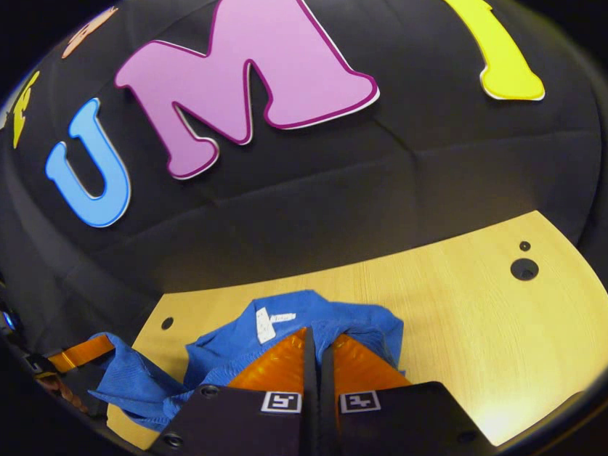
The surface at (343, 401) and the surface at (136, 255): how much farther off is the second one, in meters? 0.376
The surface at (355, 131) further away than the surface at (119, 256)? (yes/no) no
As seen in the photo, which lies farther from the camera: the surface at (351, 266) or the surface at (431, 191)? surface at (351, 266)
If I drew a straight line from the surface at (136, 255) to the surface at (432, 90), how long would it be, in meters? 0.668
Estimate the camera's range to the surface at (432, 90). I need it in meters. 0.237
